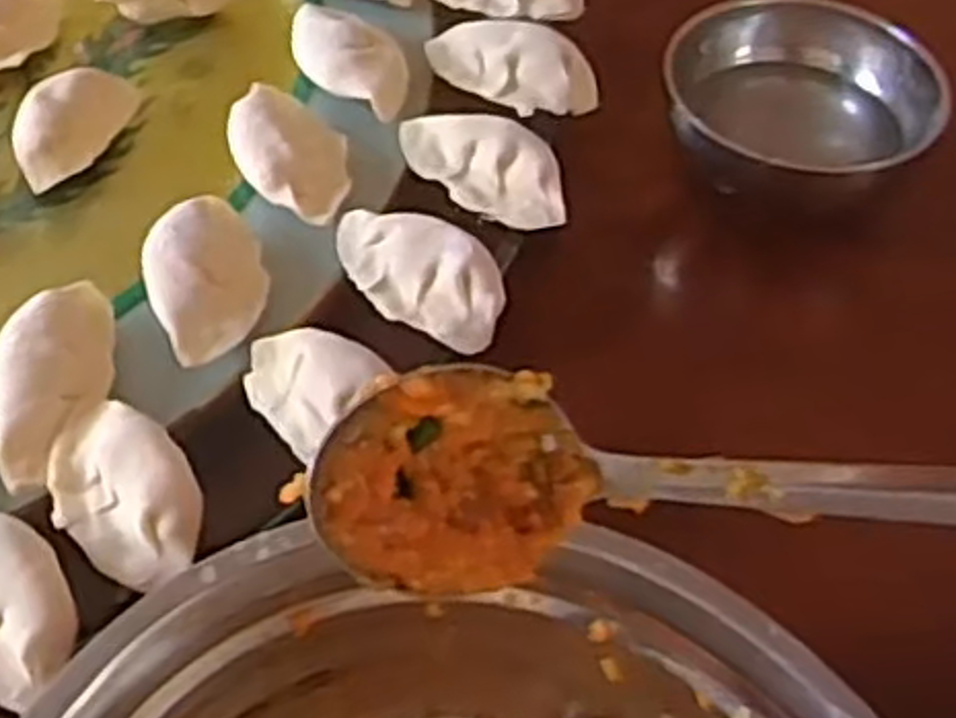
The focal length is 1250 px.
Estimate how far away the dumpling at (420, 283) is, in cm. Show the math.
Edges: (336, 229), (504, 308)
Actual size ≈ 6.6 cm
Size in pixels = sqrt((504 - 336)^2 + (308 - 229)^2) = 186 px
Distance from the camera = focal length * actual size / size in pixels = 1250 * 6.6 / 186 = 44.4 cm
